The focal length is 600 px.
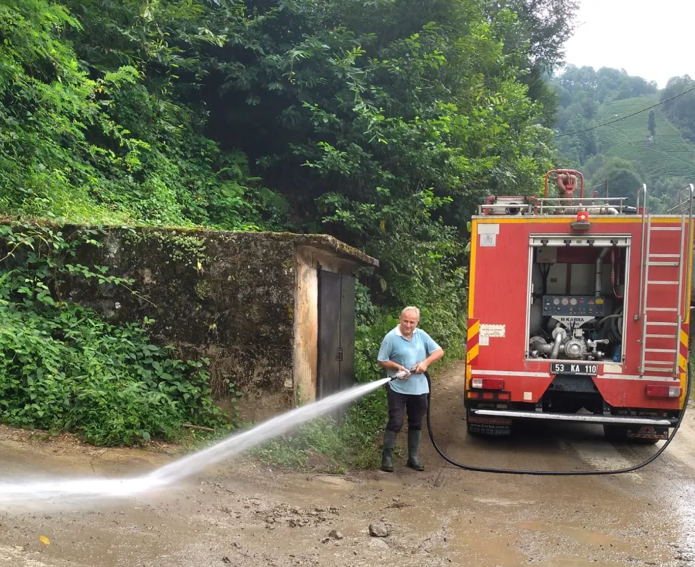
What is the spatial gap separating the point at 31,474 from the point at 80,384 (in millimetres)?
1343

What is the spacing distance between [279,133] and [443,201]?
155 inches

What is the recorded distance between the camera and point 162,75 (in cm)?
1201

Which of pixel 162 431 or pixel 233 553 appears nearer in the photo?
pixel 233 553

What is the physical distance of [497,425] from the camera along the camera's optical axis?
7715 millimetres

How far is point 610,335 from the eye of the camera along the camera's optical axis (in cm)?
800

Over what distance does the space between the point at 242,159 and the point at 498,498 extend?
964 cm

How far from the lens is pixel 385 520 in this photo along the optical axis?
464cm

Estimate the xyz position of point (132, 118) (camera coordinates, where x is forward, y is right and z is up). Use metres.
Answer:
(10.84, -3.91, 3.00)

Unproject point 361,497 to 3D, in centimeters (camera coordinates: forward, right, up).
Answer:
(525, 13, -188)

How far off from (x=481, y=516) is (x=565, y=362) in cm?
288

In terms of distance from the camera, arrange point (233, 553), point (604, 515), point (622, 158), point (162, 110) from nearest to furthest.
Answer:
point (233, 553), point (604, 515), point (162, 110), point (622, 158)

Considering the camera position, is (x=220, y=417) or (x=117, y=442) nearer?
(x=117, y=442)

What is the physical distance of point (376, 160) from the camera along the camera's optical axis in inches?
508

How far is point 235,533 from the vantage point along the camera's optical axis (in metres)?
4.04

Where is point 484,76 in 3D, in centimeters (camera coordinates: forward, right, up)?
(1842, 421, 638)

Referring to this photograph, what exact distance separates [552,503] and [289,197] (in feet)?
31.5

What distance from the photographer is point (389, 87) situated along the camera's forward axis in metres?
13.3

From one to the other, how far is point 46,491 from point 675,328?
654cm

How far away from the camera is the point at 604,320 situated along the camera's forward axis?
7.84 metres

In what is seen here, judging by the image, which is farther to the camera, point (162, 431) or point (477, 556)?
point (162, 431)

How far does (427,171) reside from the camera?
12.7 meters

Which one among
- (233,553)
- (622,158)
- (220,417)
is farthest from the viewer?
(622,158)
